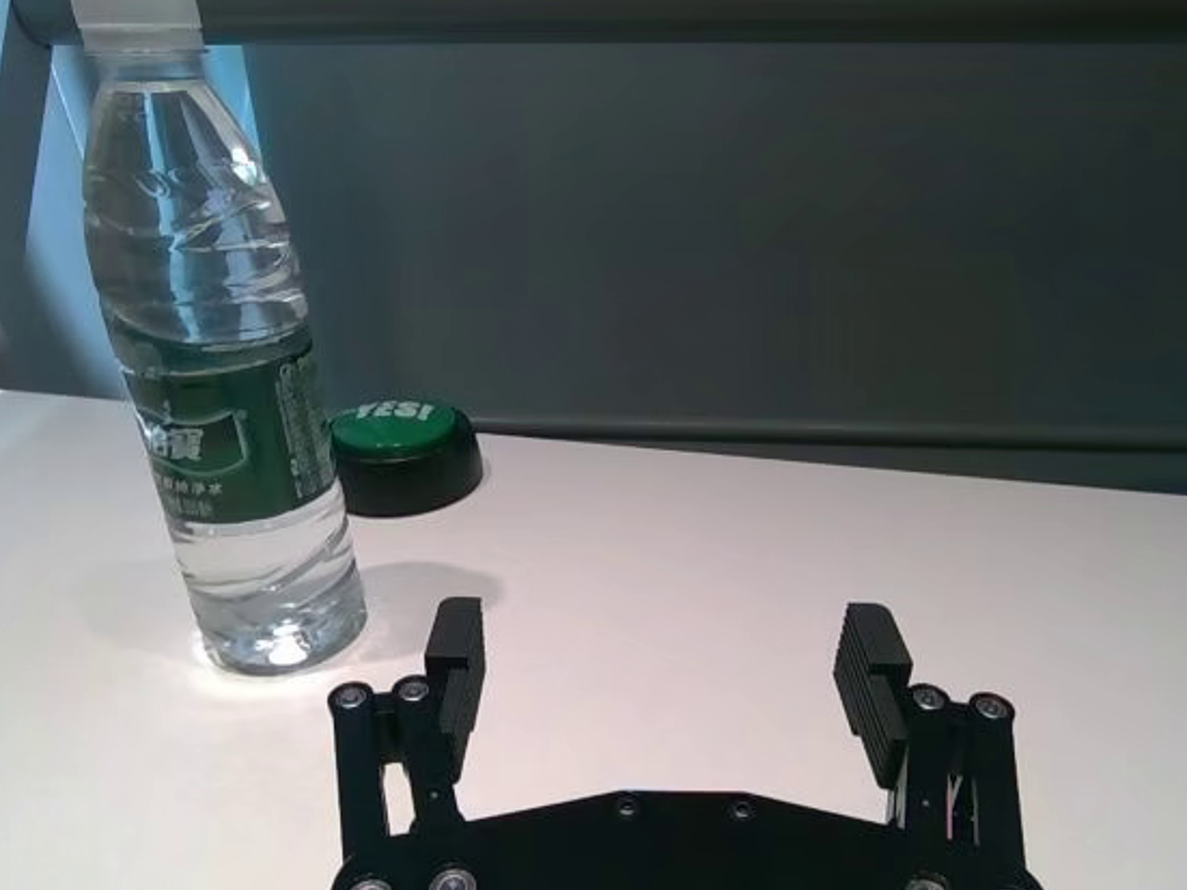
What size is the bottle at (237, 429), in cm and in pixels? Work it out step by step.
True span ~ 20.2 cm
Endpoints: (137, 51), (300, 666)
Apparent span = sqrt((300 - 137)**2 + (666 - 51)**2) = 636 px
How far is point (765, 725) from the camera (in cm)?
29.4
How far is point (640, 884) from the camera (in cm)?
10.1
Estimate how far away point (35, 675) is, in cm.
31.7
